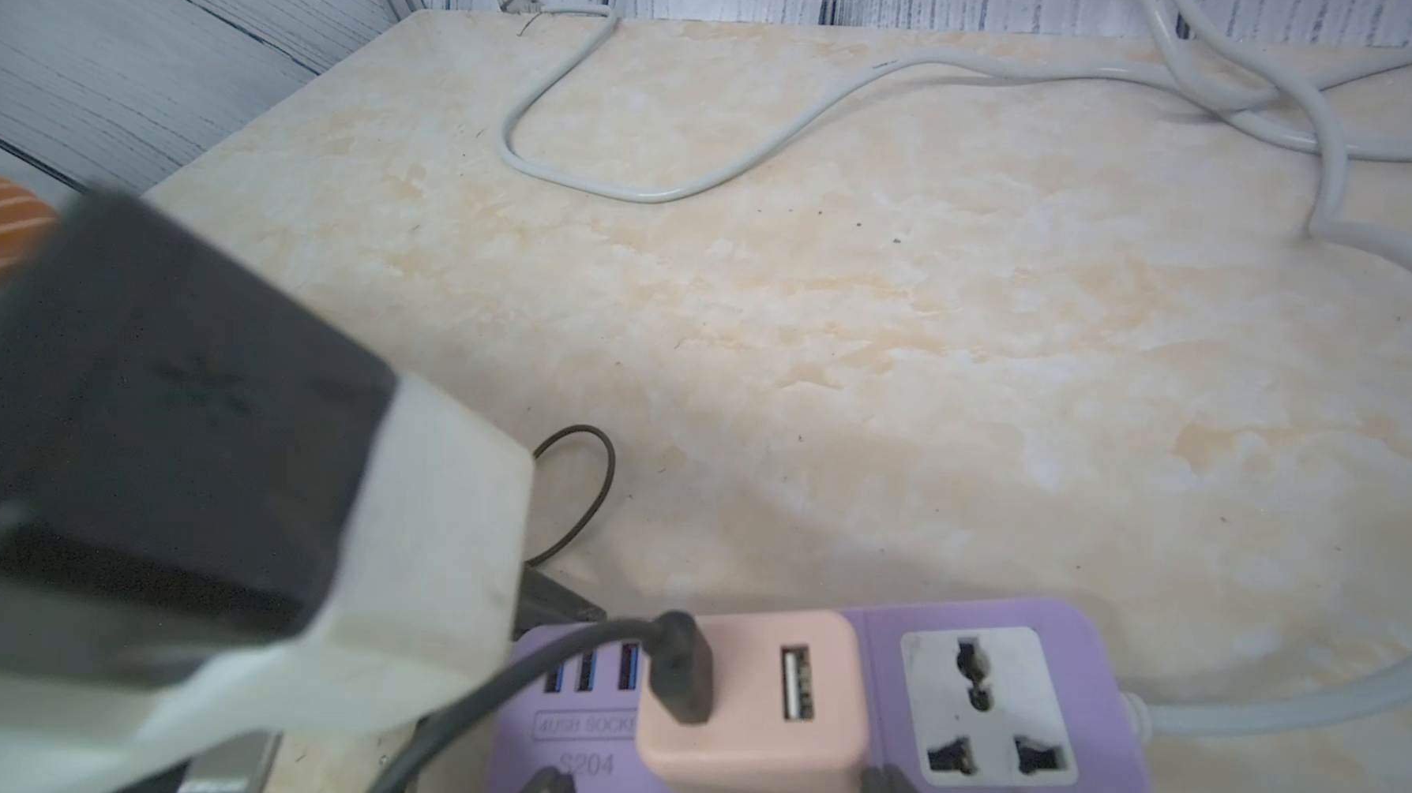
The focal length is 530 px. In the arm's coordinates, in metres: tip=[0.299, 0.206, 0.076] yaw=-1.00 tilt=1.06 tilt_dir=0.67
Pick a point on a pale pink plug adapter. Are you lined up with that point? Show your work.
Pale pink plug adapter: at (774, 760)
Spot straight below the gripper: (719, 765)
Offset right in the picture ≈ 0.010 m
Offset up in the picture ≈ 0.001 m
Picture right, in the arm's axes = (cos(yaw), sin(yaw)) = (cos(-1.00), sin(-1.00)) = (0.540, -0.841)
Picture up, in the arm's axes = (-sin(yaw), cos(yaw)) = (0.841, 0.540)
Move = offset right · picture right + offset up · picture up = 0.010 · (0.540, -0.841) + 0.001 · (0.841, 0.540) = (0.006, -0.008) m
New position = tip + move = (0.299, 0.206) + (0.006, -0.008) = (0.305, 0.198) m
Distance to move = √(0.006² + (-0.008)²) = 0.010 m
Lined up (within 0.02 m)? 0.010 < 0.02, so yes
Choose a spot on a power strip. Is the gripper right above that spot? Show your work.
Power strip: at (1048, 766)
Spot straight below the gripper: (719, 765)
Offset right in the picture ≈ 0.065 m
Offset up in the picture ≈ 0.002 m
Picture right, in the arm's axes = (cos(yaw), sin(yaw)) = (cos(-1.00), sin(-1.00)) = (0.540, -0.841)
Picture up, in the arm's axes = (-sin(yaw), cos(yaw)) = (0.841, 0.540)
Move = offset right · picture right + offset up · picture up = 0.065 · (0.540, -0.841) + 0.002 · (0.841, 0.540) = (0.037, -0.054) m
New position = tip + move = (0.299, 0.206) + (0.037, -0.054) = (0.336, 0.152) m
Distance to move = √(0.037² + (-0.054)²) = 0.065 m
Lined up (within 0.02 m)? 0.065 ≥ 0.02, so no
